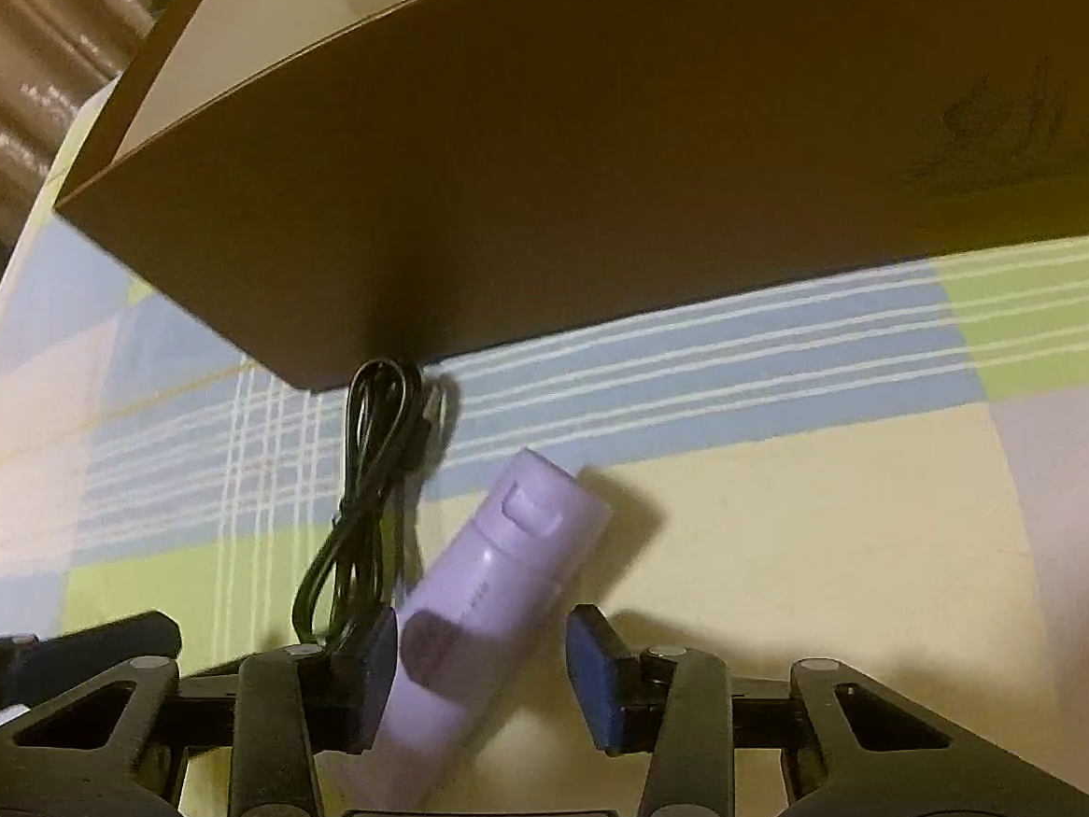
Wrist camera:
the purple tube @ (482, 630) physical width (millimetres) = 33
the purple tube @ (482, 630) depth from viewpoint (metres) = 0.16
